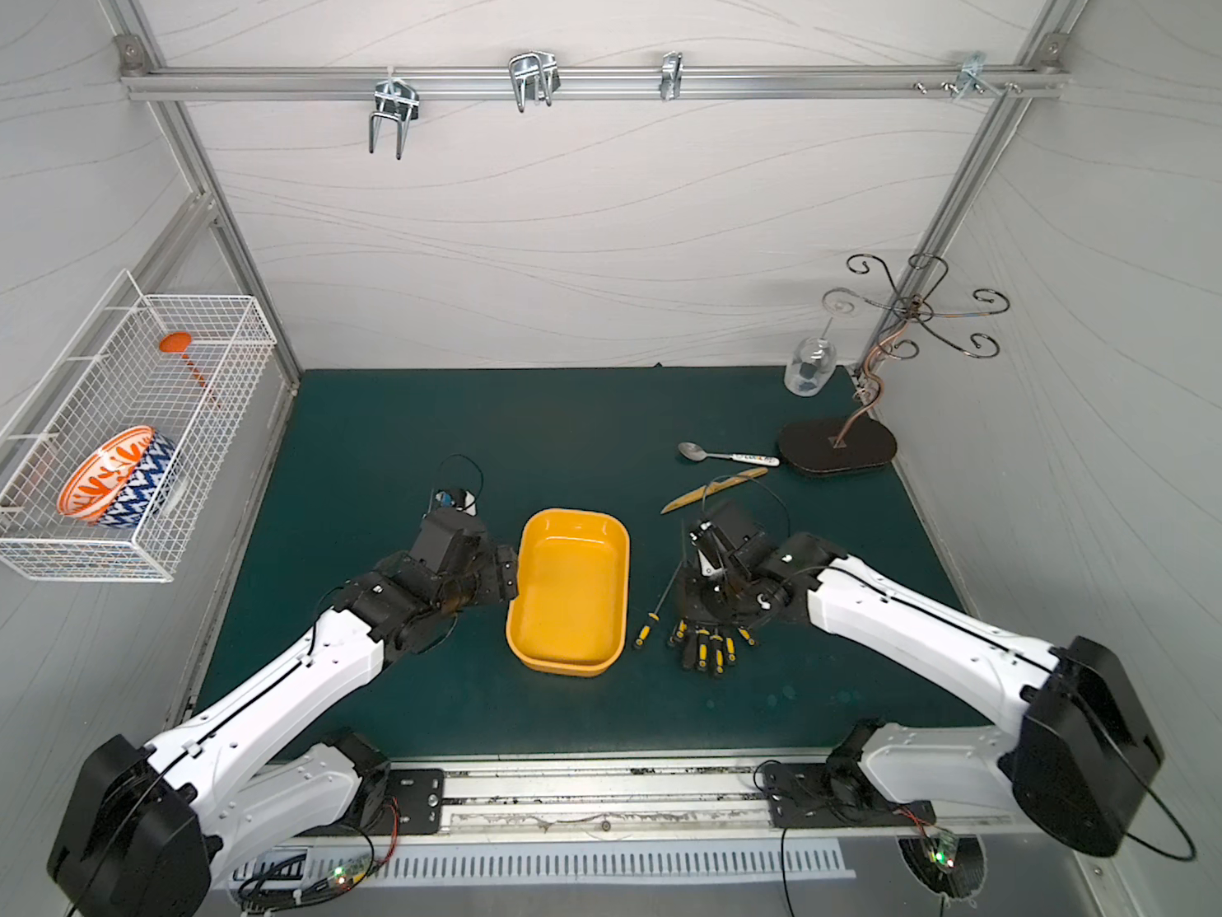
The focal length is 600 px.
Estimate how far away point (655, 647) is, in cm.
88.1
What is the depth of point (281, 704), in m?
0.473
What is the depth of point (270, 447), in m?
1.178
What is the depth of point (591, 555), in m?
0.972
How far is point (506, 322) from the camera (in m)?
1.205
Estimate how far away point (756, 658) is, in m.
0.869
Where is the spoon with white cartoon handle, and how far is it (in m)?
(685, 449), 1.095 m
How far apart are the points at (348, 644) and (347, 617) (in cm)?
2.7
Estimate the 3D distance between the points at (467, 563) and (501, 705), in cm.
30.5
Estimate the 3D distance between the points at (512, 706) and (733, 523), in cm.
41.1
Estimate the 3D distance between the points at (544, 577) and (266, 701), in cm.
52.0
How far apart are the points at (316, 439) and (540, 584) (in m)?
0.510
